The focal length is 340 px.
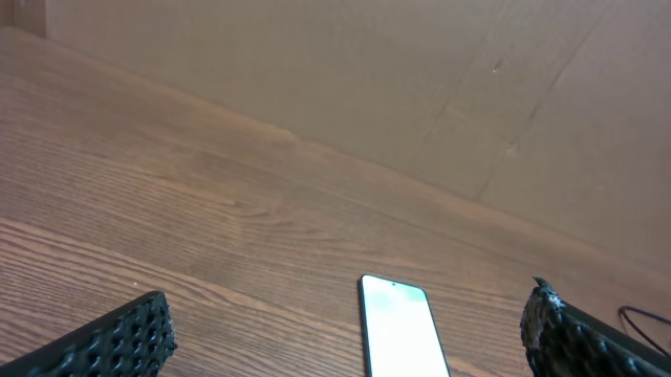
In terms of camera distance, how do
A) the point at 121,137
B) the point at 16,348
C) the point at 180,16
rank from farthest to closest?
the point at 180,16, the point at 121,137, the point at 16,348

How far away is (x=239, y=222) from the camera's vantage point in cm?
36.5

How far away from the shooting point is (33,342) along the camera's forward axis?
20.8 cm

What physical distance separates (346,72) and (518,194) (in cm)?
39.6

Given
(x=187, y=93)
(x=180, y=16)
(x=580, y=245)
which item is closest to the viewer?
(x=180, y=16)

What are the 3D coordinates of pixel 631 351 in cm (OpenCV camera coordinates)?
(5.5, 3.0, 6.3)

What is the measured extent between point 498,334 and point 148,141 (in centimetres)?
47.0

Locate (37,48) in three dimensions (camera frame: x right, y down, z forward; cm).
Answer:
(-46.4, -21.8, 52.3)

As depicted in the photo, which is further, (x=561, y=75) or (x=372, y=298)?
(x=561, y=75)

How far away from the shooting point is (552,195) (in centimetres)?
64.3

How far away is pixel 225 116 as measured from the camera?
22.22 inches

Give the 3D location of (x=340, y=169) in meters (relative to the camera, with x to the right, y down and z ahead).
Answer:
(0.006, -0.033, 0.558)

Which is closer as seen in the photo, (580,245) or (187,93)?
(187,93)

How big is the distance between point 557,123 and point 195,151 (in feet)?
1.917

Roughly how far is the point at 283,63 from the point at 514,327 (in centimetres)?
50.0

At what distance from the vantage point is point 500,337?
0.362 m

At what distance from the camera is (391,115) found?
592mm

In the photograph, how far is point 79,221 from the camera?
293 mm

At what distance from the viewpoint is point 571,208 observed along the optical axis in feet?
2.142

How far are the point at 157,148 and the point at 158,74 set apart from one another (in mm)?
233

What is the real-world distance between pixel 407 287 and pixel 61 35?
2.213 ft

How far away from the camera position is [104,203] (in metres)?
0.318

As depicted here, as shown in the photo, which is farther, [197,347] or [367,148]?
[367,148]
